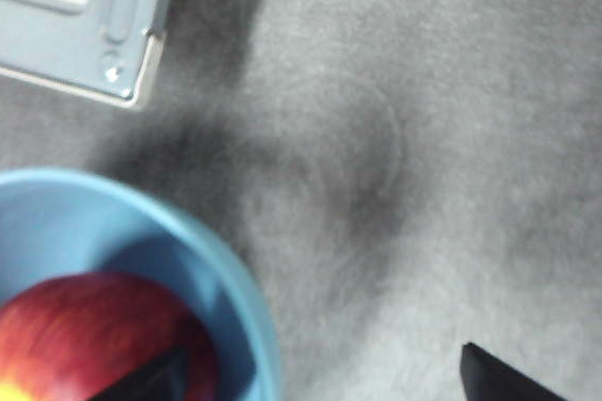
If you read the photo like a line of Hebrew text, does the bowl at (51, 221) come before or after the middle?

After

If you read the photo like a line of Hebrew text, does the bowl at (51, 221) come after or before the middle?

After

Suppose the picture were reflected as in a mirror. Where would the gripper sit relative to the apple at (76, 331), left or right?

Left

